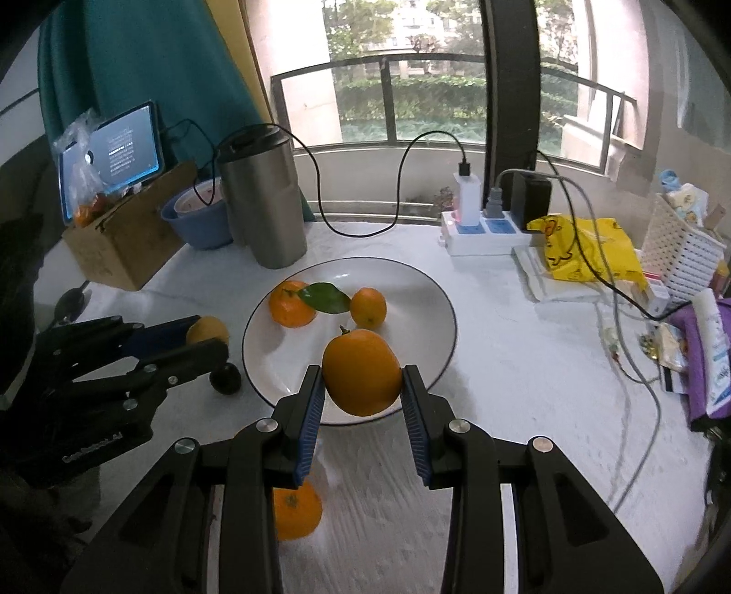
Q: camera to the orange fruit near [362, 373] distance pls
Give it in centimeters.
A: Around 10.3 centimeters
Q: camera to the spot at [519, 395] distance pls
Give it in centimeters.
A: Around 18.2 centimeters
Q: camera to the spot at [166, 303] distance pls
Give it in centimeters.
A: Around 31.7 centimeters
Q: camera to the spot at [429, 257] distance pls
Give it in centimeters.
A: Around 32.6 centimeters
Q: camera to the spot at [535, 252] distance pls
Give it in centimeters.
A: Around 27.3 centimeters
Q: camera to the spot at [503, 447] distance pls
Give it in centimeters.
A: Around 6.9 centimeters
